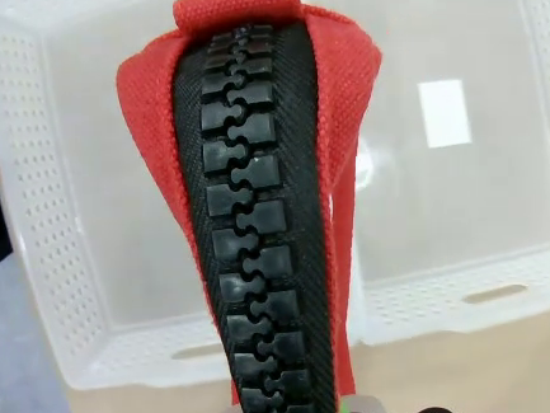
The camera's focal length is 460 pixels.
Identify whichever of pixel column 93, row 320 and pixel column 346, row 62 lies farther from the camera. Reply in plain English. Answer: Measured from the camera, the farther of pixel column 93, row 320 and pixel column 346, row 62 is pixel column 93, row 320.
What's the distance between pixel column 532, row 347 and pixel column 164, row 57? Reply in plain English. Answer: Pixel column 532, row 347 and pixel column 164, row 57 sit about 16.3 inches from each other.
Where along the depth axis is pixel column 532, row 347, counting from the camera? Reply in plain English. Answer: The distance between the lens and pixel column 532, row 347 is 14.5 inches.
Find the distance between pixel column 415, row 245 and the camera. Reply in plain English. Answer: The estimated depth of pixel column 415, row 245 from the camera is 13.9 inches.
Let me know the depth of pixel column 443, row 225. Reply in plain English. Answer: Pixel column 443, row 225 sits 13.8 inches from the camera.
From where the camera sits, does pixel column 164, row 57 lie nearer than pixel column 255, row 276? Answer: No
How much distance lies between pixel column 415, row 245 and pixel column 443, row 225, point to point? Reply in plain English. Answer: Going straight from pixel column 415, row 245 to pixel column 443, row 225 covers 1.1 inches.
